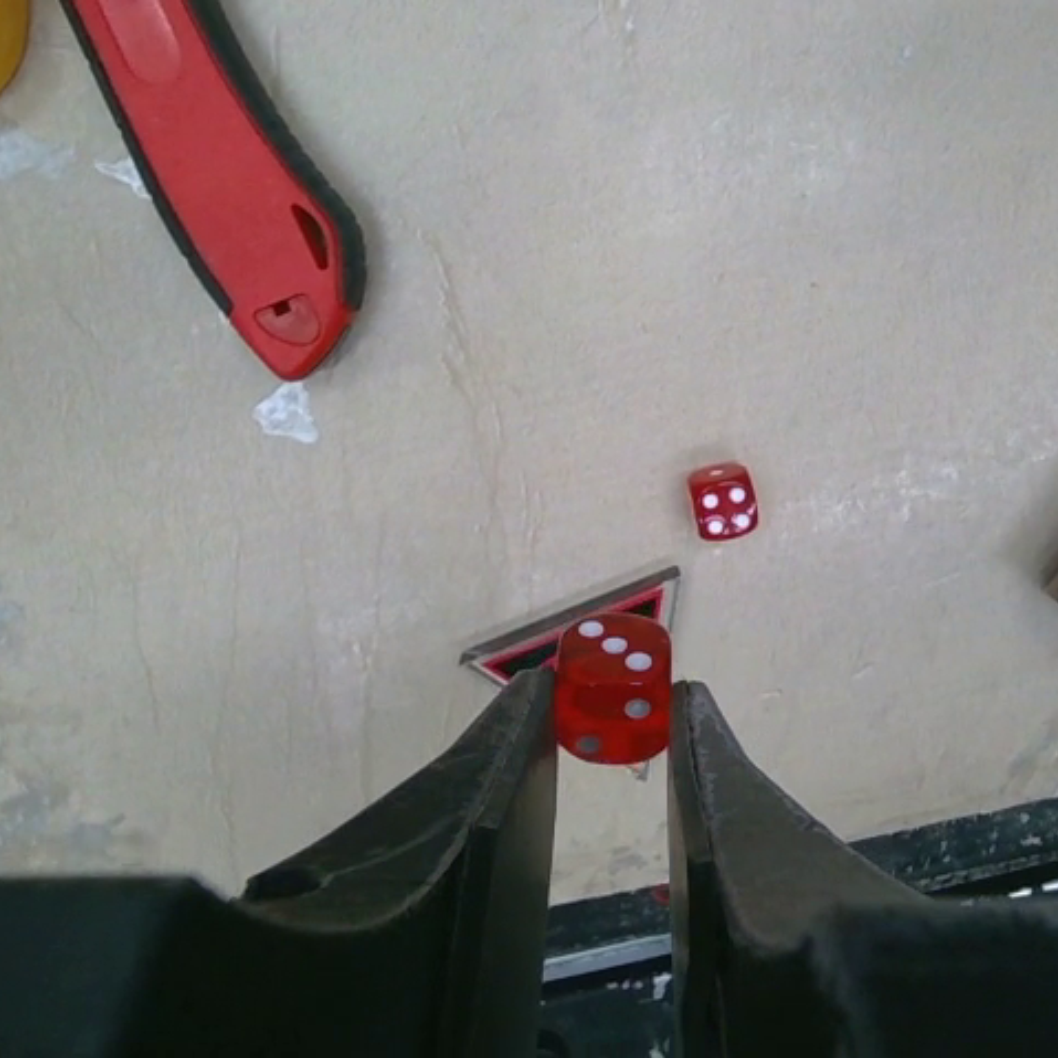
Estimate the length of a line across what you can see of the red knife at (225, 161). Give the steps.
Actual size ≈ 3.6 cm
Opposite edges: (157, 206), (283, 124)
Size in the image = √((283 − 157)² + (206 − 124)²) = 150 px
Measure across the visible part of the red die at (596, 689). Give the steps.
Actual size ≈ 1.6 cm
Opposite edges: (555, 689), (670, 689)
Size in the image = 670 − 555 = 115 px
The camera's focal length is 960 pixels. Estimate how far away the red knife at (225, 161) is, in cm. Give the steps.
Depth = focal length × actual size ÷ size in the image = 960 × 3.6 ÷ 150 = 23.0 cm
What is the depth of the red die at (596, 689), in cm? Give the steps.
Depth = focal length × actual size ÷ size in the image = 960 × 1.6 ÷ 115 = 13.4 cm
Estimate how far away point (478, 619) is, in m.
0.288
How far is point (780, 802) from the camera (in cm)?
9.1
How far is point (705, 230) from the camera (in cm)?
25.8
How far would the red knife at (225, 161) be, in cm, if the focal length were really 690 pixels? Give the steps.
Depth = focal length × actual size ÷ size in the image = 690 × 3.6 ÷ 150 = 16.6 cm
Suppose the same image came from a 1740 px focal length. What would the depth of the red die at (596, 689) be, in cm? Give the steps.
Depth = focal length × actual size ÷ size in the image = 1740 × 1.6 ÷ 115 = 24.2 cm
